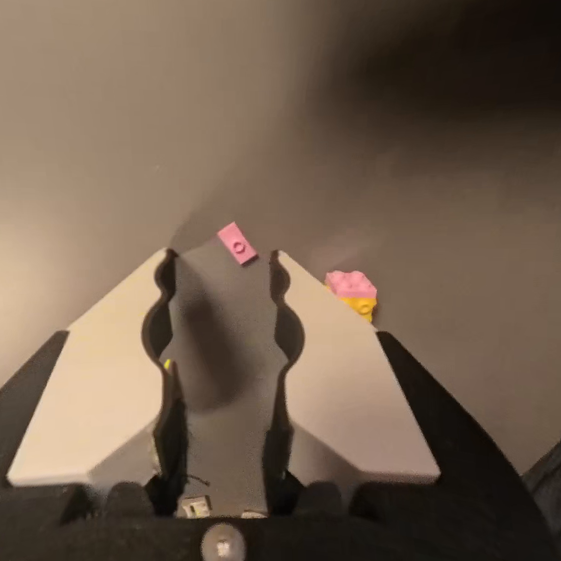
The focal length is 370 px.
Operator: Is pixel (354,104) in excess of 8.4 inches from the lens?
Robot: No
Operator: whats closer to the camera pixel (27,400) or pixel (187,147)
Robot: Pixel (27,400)
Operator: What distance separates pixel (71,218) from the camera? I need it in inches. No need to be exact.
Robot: 5 inches
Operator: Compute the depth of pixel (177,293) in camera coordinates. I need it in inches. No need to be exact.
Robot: 6 inches
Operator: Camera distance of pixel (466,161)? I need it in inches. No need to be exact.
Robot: 6 inches
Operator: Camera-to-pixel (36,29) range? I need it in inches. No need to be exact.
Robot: 4 inches
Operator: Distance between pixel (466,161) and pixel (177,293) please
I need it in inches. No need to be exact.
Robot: 5 inches
